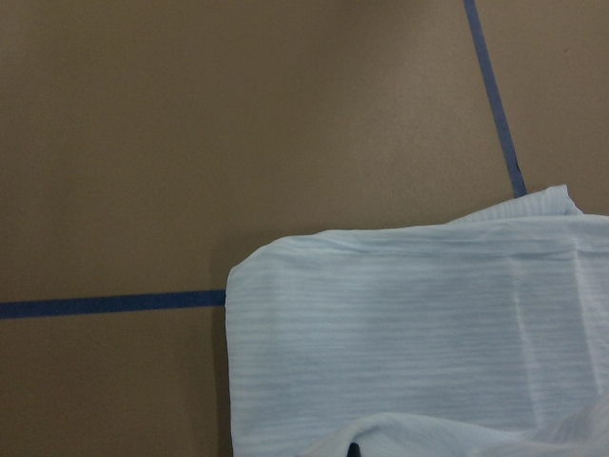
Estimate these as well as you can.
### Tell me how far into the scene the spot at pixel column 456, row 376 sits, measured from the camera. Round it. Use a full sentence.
Measured from the camera, the spot at pixel column 456, row 376 is 0.27 m away.

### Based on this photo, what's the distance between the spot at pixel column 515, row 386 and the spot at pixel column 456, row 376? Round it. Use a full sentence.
From the spot at pixel column 515, row 386 to the spot at pixel column 456, row 376 it is 0.04 m.

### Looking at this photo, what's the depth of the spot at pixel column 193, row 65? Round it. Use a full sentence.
The z-distance from the camera to the spot at pixel column 193, row 65 is 0.34 m.

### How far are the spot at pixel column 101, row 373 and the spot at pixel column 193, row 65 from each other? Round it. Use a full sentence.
distance from the spot at pixel column 101, row 373 to the spot at pixel column 193, row 65 is roughly 0.23 m

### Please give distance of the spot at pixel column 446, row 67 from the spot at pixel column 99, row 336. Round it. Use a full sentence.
Taking depth into account, the spot at pixel column 446, row 67 and the spot at pixel column 99, row 336 are 0.32 m apart.

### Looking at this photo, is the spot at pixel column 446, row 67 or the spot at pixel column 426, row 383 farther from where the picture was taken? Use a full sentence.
Checking the spot at pixel column 446, row 67 against the spot at pixel column 426, row 383, the farther from the camera turns out to be the spot at pixel column 446, row 67.

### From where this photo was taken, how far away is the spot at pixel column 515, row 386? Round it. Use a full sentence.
The spot at pixel column 515, row 386 is at a depth of 0.27 m.

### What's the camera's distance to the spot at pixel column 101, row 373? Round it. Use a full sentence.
The range from the camera to the spot at pixel column 101, row 373 is 0.26 m.

